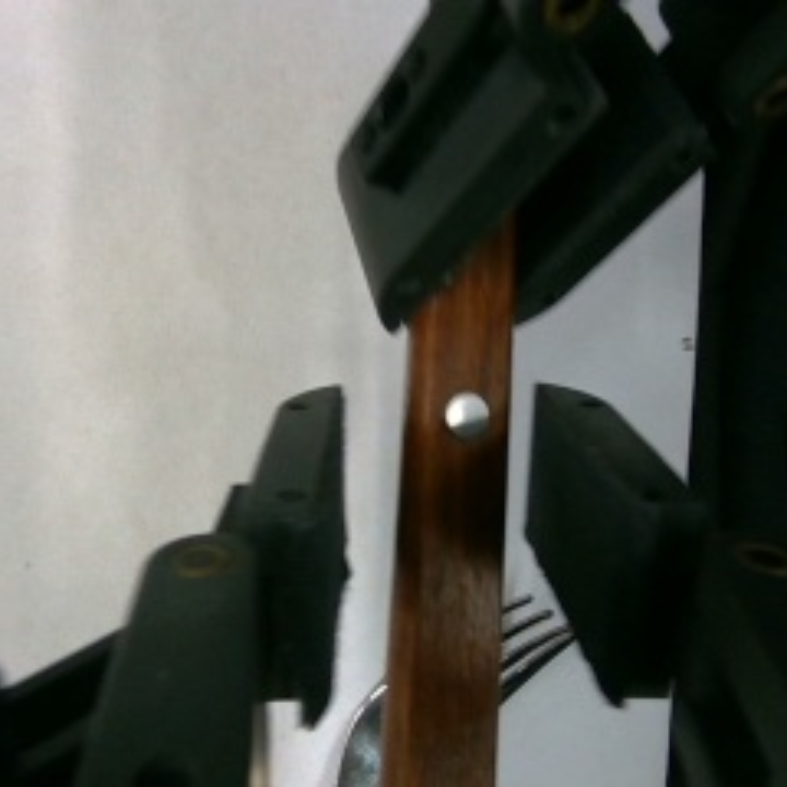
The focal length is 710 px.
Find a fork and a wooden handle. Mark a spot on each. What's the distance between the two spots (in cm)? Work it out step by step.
Fork: pixel (526, 654), depth ≈ 15.9 cm
Wooden handle: pixel (450, 549), depth ≈ 8.5 cm
Difference across the image ≈ 4.7 cm
Depth difference = 15.9 - 8.5 = 7.4 cm
Total distance = √(difference across the image² + depth difference²) = √(4.7² + 7.4²) = 8.8 cm
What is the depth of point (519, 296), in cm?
8.6
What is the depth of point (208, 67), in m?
0.145
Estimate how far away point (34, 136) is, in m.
0.143
